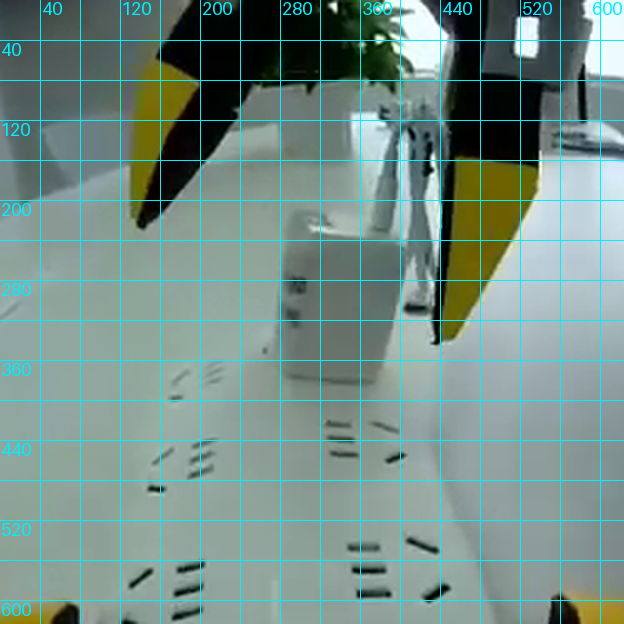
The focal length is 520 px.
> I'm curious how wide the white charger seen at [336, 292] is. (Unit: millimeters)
37 millimeters
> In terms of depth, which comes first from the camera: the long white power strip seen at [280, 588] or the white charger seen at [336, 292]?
the long white power strip
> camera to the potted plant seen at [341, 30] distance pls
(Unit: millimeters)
693 millimeters
